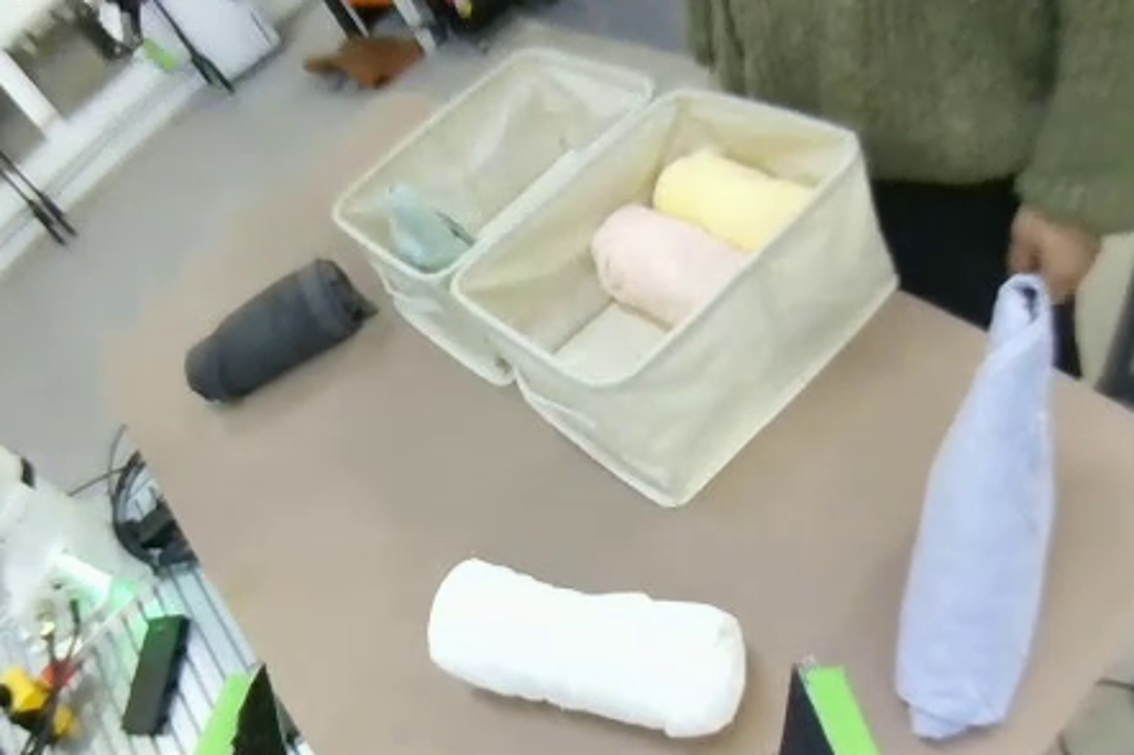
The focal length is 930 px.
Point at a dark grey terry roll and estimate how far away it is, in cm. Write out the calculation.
Position in the image: (303, 313)
Opposite edges: (254, 297), (293, 366)
Size in pixels = √((293 − 254)² + (366 − 297)²) = 79 px
Real size ≈ 8.7 cm
Distance = focal length × real size / size in pixels = 930 × 8.7 / 79 = 102.4 cm
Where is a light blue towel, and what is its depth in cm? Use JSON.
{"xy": [968, 615], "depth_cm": 48.2}
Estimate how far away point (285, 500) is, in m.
0.882
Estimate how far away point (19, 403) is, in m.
3.176
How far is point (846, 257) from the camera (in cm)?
65.7
